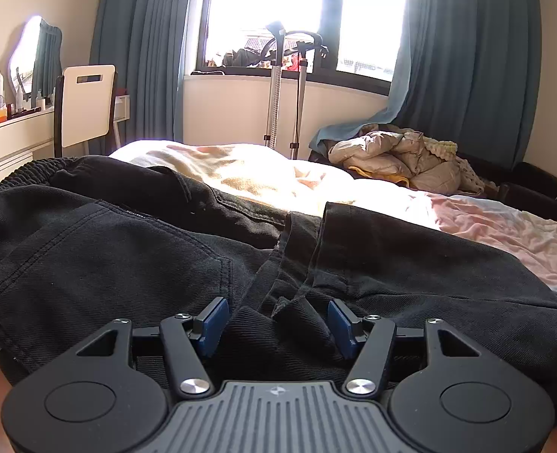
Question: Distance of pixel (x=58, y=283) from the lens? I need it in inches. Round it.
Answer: 5

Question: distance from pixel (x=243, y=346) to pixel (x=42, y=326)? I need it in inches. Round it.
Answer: 5

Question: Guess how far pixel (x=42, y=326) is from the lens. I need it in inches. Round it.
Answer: 4

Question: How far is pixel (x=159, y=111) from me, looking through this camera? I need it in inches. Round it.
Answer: 59

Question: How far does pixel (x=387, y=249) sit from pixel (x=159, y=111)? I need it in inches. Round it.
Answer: 66

